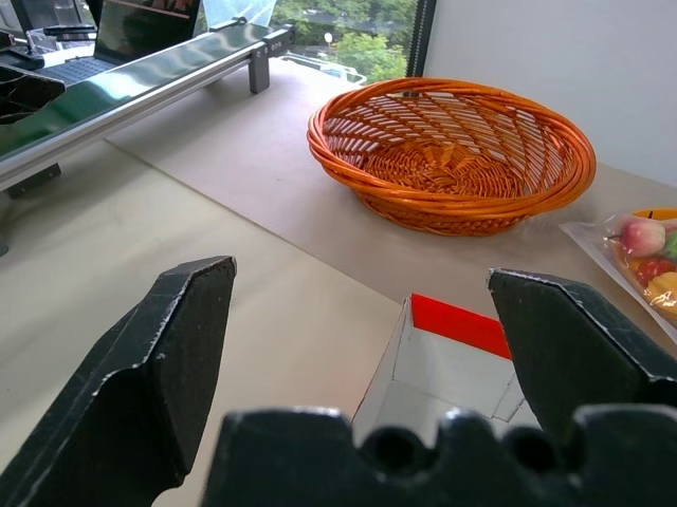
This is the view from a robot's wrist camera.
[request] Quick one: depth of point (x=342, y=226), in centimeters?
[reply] About 38.2 cm
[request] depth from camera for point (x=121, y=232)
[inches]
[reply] About 13.9 in
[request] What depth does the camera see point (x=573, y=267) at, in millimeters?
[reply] About 350 mm
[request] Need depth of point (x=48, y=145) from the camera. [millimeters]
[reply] About 326 mm
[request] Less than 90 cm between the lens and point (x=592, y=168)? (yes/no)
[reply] Yes
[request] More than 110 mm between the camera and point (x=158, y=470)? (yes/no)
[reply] No
